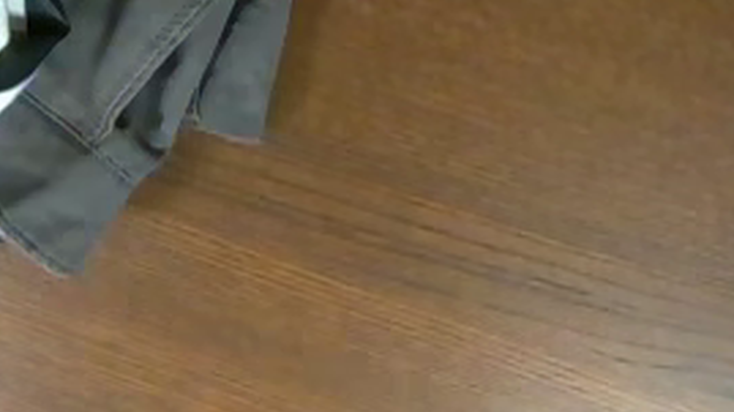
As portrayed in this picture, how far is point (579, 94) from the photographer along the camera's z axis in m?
0.30

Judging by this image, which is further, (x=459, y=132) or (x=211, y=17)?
(x=459, y=132)

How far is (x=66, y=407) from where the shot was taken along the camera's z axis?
0.33 meters

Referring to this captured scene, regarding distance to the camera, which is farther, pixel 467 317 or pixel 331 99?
pixel 467 317

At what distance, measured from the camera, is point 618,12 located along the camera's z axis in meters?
0.29

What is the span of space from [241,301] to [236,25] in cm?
10.2

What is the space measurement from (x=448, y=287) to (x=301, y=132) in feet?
0.25

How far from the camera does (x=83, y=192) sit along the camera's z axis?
0.885 ft

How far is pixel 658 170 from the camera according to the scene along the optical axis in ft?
1.01

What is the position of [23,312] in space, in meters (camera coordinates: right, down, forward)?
(-0.124, 0.038, 0.322)

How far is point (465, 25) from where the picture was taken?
0.967 ft

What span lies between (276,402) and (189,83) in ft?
0.41

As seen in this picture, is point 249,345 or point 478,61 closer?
point 478,61

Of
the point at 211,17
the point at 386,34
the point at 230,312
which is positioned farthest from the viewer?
the point at 230,312

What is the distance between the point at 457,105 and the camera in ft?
0.99

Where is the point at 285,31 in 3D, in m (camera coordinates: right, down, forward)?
(-0.027, -0.057, 0.283)

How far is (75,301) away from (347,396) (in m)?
0.10

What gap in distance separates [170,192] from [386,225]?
76 mm

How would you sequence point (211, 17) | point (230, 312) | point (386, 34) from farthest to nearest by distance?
1. point (230, 312)
2. point (386, 34)
3. point (211, 17)

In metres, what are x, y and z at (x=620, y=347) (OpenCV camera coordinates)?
(0.090, 0.050, 0.326)

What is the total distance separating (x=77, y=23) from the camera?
0.25 metres

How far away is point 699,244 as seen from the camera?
0.32 meters

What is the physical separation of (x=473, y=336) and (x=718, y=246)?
9.2 cm
